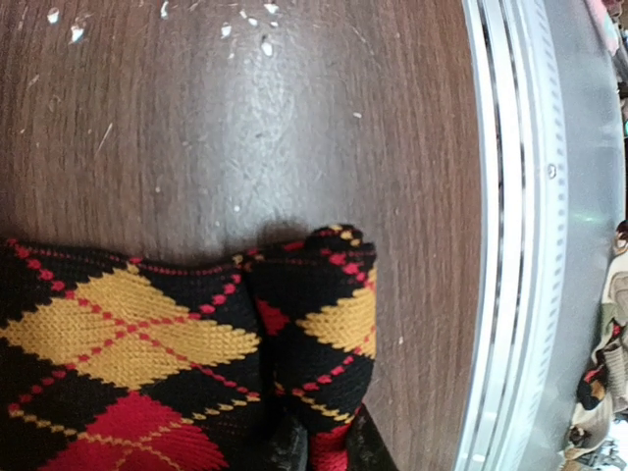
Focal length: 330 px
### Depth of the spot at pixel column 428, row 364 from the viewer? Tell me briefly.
That's 13.5 centimetres.

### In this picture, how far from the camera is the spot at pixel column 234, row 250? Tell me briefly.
The camera is 8.5 centimetres from the spot at pixel column 234, row 250.

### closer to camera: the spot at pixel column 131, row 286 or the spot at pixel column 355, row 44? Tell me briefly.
The spot at pixel column 131, row 286 is nearer.

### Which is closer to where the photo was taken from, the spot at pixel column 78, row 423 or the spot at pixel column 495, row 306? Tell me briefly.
Closer: the spot at pixel column 78, row 423

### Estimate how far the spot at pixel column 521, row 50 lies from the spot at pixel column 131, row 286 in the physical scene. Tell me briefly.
approx 23.5 centimetres

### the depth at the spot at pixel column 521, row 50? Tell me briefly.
15.9 centimetres, roughly.

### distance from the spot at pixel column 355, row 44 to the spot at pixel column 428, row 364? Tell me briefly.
Somewhere around 13.2 centimetres.

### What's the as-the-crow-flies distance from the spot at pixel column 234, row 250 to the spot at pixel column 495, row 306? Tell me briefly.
That's roughly 14.3 centimetres.

